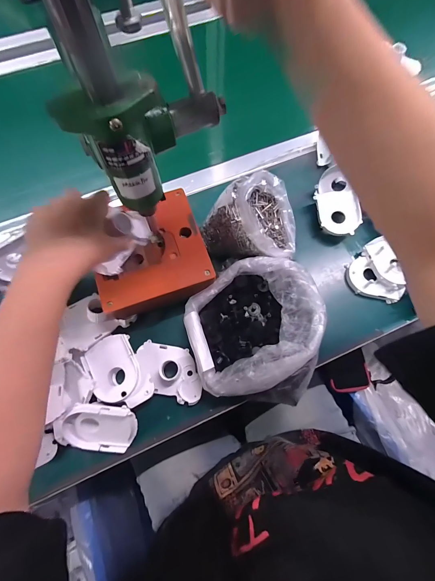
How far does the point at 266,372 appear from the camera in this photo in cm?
32.4

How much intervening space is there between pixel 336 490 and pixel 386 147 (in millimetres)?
272

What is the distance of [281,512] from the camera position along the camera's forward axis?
227 mm

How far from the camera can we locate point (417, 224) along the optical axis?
0.629 ft

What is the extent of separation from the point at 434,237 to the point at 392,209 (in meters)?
0.034

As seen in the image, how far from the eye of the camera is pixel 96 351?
0.363m

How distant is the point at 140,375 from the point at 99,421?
0.232 ft

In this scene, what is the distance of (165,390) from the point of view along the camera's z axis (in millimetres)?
358

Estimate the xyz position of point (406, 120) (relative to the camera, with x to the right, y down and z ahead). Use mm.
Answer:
(121, -109, 169)

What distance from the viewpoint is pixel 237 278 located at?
0.400 m

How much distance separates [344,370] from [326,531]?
347 mm

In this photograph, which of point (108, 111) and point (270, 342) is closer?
point (108, 111)

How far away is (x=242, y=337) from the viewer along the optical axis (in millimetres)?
372

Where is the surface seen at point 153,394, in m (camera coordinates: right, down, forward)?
(-0.085, 0.140, 0.353)

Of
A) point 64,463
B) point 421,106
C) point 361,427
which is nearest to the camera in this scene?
point 421,106

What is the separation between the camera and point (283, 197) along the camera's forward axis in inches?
15.10

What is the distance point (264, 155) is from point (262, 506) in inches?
20.09

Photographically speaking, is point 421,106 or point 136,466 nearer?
point 421,106

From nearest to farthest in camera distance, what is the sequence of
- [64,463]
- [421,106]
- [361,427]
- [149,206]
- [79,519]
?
[421,106]
[149,206]
[64,463]
[79,519]
[361,427]

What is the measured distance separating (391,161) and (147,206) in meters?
0.214

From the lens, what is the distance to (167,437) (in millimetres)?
358

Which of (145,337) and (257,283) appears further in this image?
(145,337)

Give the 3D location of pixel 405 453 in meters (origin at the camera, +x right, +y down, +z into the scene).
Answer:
(0.340, 0.295, 0.472)
